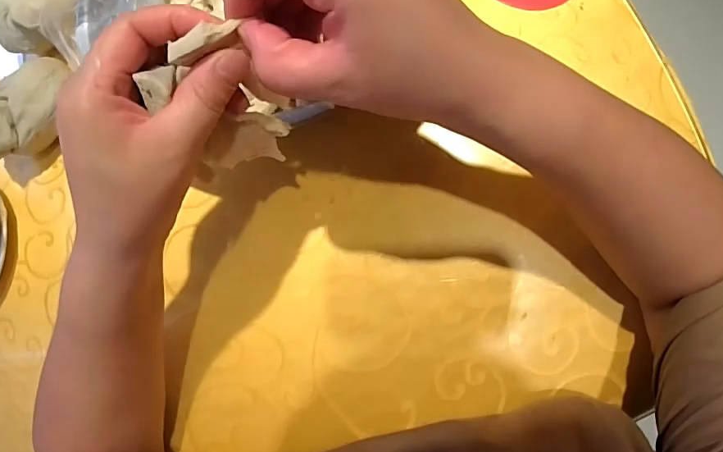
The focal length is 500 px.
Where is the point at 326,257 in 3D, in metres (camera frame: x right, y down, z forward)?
(-0.024, 0.022, 0.346)

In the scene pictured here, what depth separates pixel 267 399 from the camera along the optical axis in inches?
13.26

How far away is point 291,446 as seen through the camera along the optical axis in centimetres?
32.5

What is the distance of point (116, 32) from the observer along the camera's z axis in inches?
7.02

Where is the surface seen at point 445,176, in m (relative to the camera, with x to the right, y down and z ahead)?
(0.058, -0.033, 0.340)

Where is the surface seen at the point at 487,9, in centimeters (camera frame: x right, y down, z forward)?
(10.4, -16.2, 35.6)

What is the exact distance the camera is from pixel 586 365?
0.31 metres

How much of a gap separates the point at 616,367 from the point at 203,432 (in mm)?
298

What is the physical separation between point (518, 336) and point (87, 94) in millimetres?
287

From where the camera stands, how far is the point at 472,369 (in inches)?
12.63

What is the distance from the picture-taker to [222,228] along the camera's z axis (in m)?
0.36

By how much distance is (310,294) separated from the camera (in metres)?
0.34

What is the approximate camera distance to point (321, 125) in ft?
1.16

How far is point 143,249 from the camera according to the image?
215 millimetres
